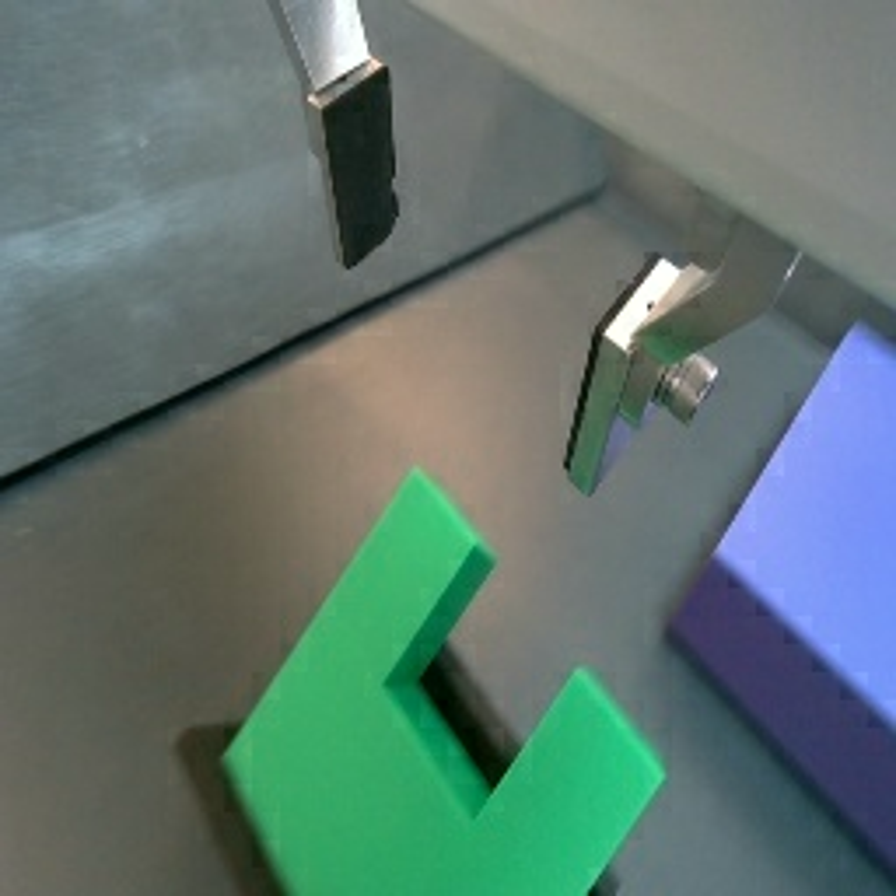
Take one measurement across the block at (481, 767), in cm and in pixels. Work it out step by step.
True size ≈ 10.4 cm
Edge pixels: (299, 646), (610, 854)
Apparent size = sqrt((610 - 299)^2 + (854 - 646)^2) = 374 px
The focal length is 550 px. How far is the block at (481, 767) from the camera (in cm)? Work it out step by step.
Distance from the camera = focal length * true size / apparent size = 550 * 10.4 / 374 = 15.3 cm
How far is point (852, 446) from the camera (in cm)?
29.8
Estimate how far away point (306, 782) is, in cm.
17.1
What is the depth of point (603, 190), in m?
0.539
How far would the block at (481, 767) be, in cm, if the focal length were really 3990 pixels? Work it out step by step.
Distance from the camera = focal length * true size / apparent size = 3990 * 10.4 / 374 = 111.0 cm
